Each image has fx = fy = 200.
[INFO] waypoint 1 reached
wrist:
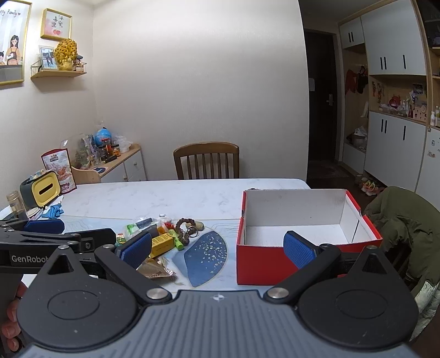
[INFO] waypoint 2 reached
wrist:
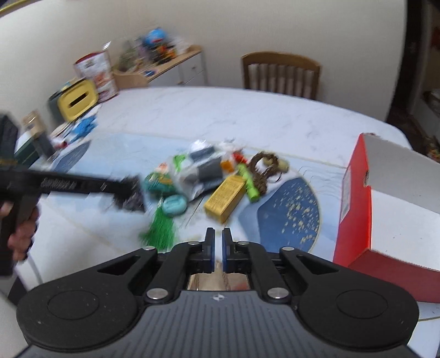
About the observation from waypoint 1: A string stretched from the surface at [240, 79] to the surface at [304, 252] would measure 56.5 inches.
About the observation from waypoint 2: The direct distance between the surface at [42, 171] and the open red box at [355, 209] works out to 13.7 inches.
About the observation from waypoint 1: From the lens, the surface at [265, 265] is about 13.5 inches away.
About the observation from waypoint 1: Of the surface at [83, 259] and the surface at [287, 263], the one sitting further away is the surface at [287, 263].
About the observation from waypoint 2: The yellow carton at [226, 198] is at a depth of 12.1 inches.
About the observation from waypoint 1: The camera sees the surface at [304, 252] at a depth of 3.9 inches.
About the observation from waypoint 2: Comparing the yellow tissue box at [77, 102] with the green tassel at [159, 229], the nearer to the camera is the green tassel.
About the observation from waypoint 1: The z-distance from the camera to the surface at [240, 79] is 51.4 inches.
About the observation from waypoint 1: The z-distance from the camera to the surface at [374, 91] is 73.0 inches.
